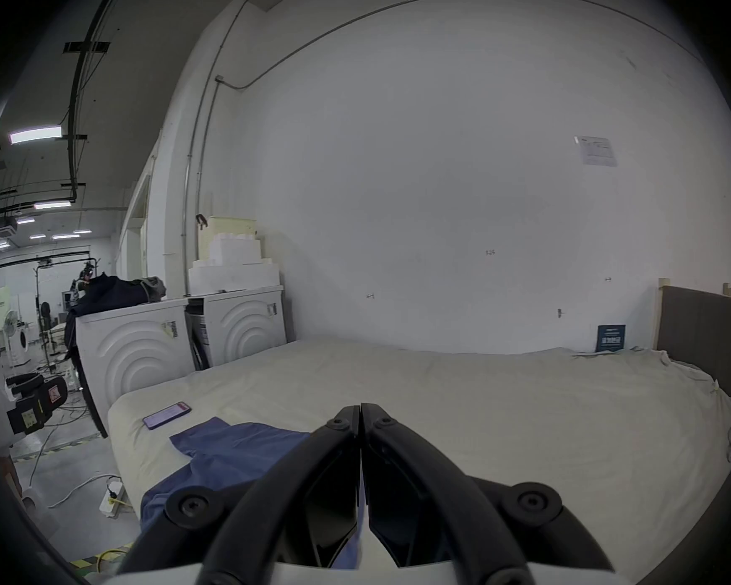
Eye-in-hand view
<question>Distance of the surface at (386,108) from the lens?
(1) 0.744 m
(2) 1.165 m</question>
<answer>2</answer>
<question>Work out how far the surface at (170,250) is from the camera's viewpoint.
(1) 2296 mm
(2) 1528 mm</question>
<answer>2</answer>
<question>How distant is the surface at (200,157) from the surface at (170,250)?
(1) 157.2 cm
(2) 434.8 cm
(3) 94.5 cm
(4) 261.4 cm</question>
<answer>3</answer>
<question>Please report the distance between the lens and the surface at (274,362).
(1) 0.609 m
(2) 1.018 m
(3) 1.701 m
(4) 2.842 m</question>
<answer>2</answer>
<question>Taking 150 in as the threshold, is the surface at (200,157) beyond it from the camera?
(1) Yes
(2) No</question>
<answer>2</answer>
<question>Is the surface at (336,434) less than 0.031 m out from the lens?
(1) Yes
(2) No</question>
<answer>2</answer>
